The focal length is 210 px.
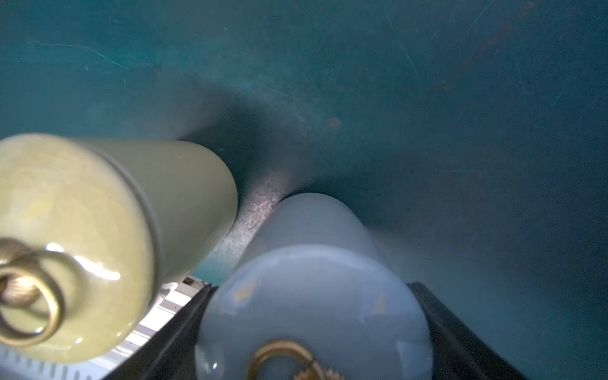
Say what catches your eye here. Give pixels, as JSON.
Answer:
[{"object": "blue canister", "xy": [313, 250]}, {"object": "ring", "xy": [283, 359]}]

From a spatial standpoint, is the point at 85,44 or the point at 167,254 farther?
the point at 85,44

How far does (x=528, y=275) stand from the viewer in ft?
0.53

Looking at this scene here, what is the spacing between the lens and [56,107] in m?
0.16

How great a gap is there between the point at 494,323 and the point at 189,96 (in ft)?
0.94

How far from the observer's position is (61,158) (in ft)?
0.24

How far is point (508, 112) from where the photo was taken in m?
0.15

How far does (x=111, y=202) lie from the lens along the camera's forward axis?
2.86 inches

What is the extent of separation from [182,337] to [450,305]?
188 mm

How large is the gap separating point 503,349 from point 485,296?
4.5 cm

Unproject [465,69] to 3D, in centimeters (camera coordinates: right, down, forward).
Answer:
(11.1, -7.2, 14.6)

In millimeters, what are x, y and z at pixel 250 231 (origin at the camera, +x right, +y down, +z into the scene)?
(-41, 36, 168)

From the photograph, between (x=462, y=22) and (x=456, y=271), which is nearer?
(x=462, y=22)

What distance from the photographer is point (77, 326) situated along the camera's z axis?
71 mm

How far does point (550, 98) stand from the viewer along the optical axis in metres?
0.14

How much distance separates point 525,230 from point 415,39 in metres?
0.15

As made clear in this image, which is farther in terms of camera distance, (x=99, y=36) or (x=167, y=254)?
(x=99, y=36)

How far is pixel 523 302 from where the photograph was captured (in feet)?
0.54
